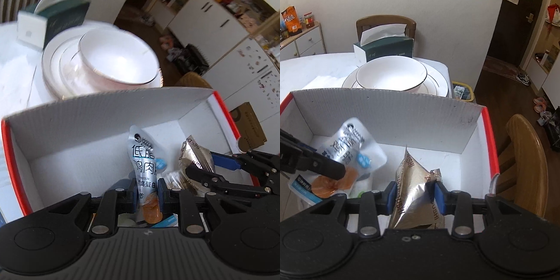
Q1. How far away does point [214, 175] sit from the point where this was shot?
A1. 0.169 m.

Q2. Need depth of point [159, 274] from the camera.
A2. 0.035 m.

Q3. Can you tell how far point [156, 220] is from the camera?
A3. 0.137 m.

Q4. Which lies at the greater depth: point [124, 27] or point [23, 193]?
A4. Point [124, 27].

